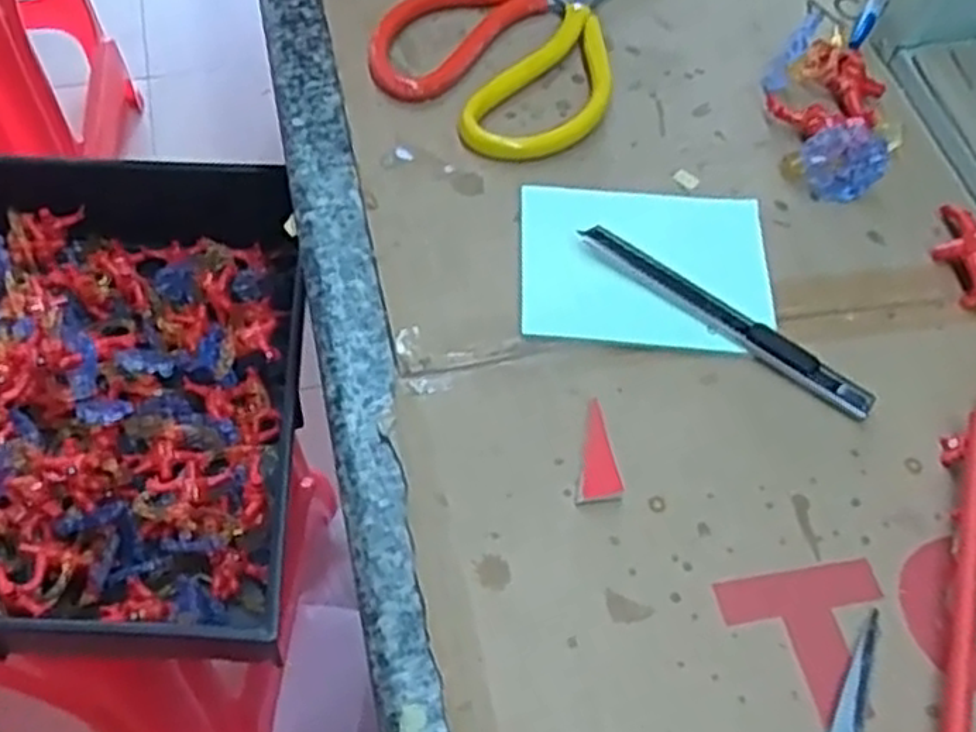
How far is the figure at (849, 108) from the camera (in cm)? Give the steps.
Endpoints: (808, 6), (872, 187)
Physical size ≈ 8.6 cm
Size in the image = √((872 − 808)² + (187 − 6)²) = 192 px
Focal length ≈ 910 px
Depth = focal length × physical size ÷ size in the image = 910 × 8.6 ÷ 192 = 40.8 cm
